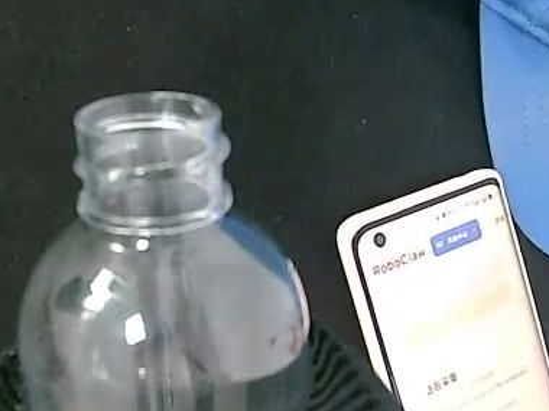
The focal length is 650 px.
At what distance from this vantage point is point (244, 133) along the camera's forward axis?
0.692ft

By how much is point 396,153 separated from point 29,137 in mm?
123

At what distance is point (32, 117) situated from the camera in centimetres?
18.4

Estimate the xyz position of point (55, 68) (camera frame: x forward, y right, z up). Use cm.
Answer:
(18.8, -6.3, 4.0)

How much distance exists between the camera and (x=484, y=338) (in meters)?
0.242

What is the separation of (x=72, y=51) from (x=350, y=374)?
0.131m

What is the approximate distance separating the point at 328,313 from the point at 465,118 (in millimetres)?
90

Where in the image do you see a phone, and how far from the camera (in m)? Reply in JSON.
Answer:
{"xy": [465, 368], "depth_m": 0.237}

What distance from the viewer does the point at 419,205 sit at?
9.25 inches

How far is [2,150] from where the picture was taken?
0.590ft

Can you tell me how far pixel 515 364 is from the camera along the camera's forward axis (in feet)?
0.810

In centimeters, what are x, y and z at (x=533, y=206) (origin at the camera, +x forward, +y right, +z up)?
(25.8, 9.9, -0.1)

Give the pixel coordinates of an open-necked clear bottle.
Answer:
(153,338)

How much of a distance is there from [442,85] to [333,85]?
45 millimetres

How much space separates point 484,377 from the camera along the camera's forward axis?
9.46 inches

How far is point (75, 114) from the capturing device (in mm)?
189
